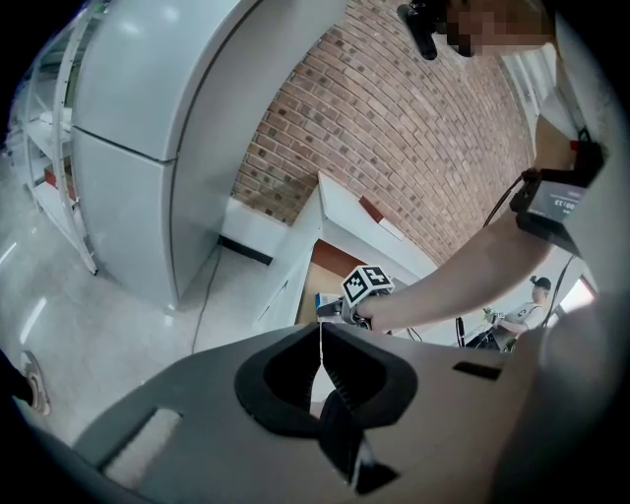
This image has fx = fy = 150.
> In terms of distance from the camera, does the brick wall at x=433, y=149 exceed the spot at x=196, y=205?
Yep
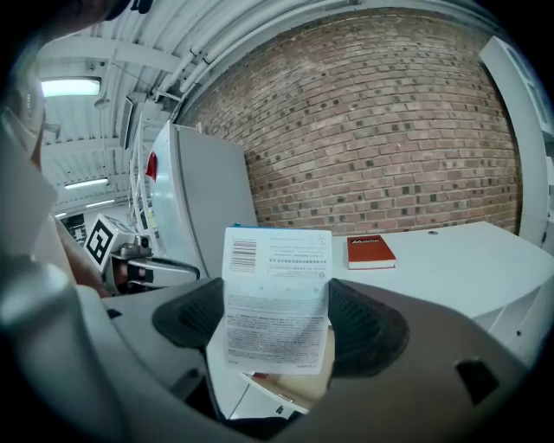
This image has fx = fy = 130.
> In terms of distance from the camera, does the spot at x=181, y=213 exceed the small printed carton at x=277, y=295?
Yep
